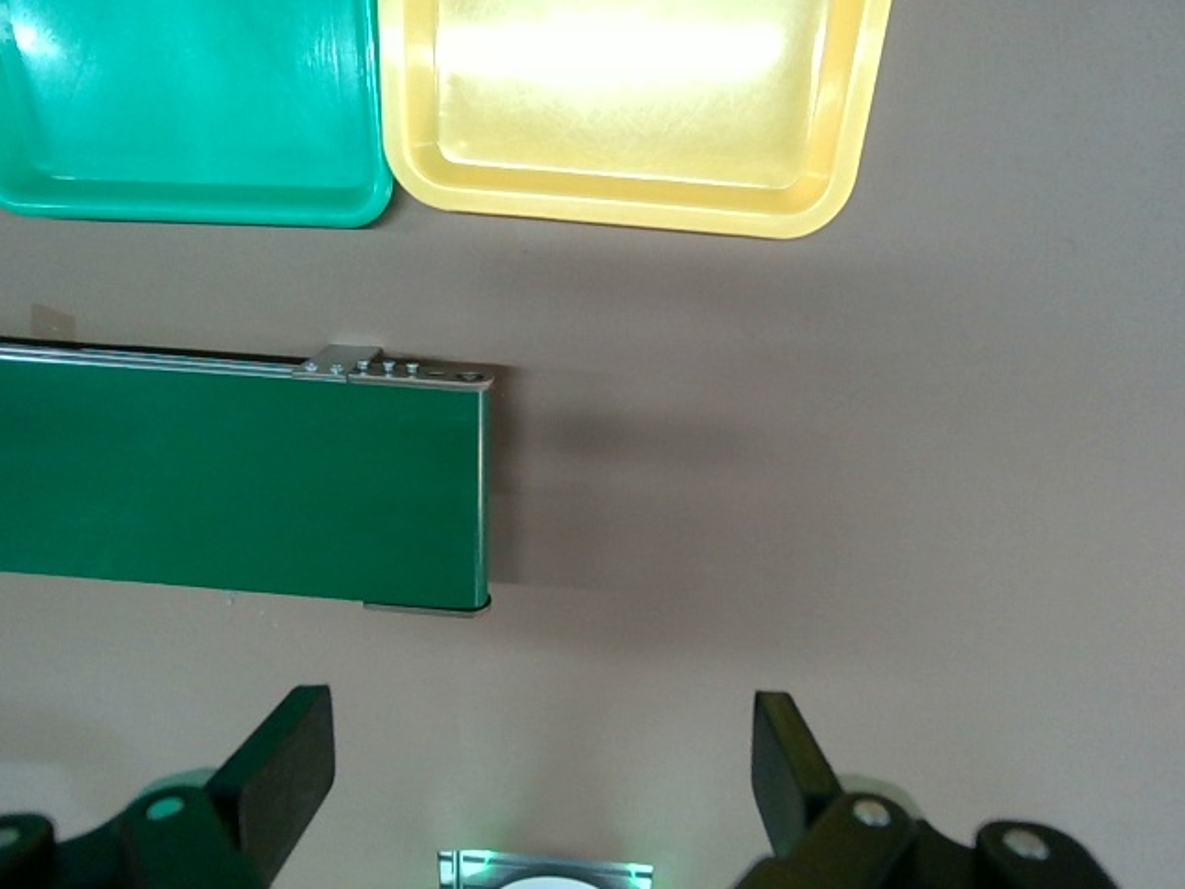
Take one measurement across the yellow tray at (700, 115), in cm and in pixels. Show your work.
True size ≈ 26.6 cm
Opposite edges: (384, 118), (867, 118)
Size in the image = 867 - 384 = 483 px
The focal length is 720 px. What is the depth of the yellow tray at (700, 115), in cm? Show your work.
Depth = focal length × true size / size in the image = 720 × 26.6 / 483 = 39.7 cm
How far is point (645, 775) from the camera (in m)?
0.606
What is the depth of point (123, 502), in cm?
44.7
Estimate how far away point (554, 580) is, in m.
0.536
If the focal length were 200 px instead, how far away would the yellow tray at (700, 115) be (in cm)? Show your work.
Depth = focal length × true size / size in the image = 200 × 26.6 / 483 = 11.0 cm
